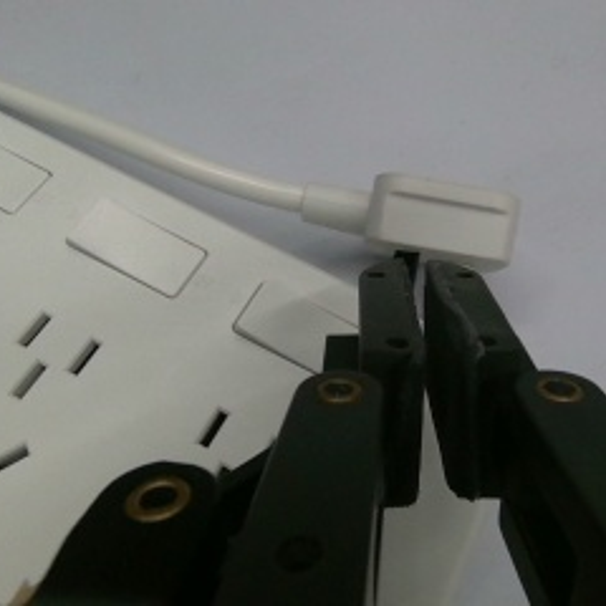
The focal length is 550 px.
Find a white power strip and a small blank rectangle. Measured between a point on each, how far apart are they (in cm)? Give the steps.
White power strip: at (82, 334), depth ≈ 11.6 cm
Small blank rectangle: at (117, 236), depth ≈ 12.6 cm
Gap in the image plane ≈ 2.2 cm
Depth gap = 12.6 - 11.6 = 1.0 cm
Distance = √(gap in the image plane² + depth gap²) = √(2.2² + 1.0²) = 2.4 cm
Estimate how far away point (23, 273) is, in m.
0.120
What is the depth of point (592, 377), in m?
0.151
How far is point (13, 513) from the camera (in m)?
0.101
